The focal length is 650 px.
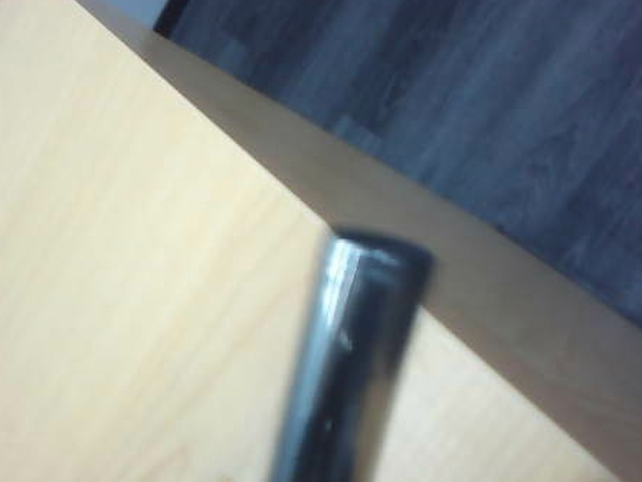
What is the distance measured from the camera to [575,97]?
100.4cm

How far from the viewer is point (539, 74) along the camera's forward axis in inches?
41.32

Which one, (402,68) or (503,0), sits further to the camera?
(402,68)

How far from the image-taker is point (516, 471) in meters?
0.152

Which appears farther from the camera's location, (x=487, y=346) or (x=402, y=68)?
(x=402, y=68)

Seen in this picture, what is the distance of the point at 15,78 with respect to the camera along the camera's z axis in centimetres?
40.5

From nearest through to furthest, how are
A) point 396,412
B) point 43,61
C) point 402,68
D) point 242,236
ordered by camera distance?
point 396,412 → point 242,236 → point 43,61 → point 402,68

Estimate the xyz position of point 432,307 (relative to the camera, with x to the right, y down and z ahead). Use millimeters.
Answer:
(31, 19, 186)

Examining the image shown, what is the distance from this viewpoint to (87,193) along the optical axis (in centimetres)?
31.2

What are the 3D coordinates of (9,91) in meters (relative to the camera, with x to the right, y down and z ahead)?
(-0.196, -0.094, 0.406)

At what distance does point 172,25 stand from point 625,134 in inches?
46.71

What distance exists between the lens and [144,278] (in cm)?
26.4

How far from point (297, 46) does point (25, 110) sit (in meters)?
1.117

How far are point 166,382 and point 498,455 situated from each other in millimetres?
129

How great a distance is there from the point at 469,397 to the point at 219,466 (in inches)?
3.60

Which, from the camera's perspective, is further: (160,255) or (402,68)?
(402,68)

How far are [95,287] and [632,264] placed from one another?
2.611 ft

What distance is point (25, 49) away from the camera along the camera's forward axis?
406 millimetres

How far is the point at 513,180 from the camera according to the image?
3.391 feet

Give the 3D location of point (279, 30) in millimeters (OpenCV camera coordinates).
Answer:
(-93, -473, 1485)

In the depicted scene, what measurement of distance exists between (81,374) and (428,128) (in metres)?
0.967

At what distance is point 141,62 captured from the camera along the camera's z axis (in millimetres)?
310

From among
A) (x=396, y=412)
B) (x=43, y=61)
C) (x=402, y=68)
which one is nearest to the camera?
(x=396, y=412)
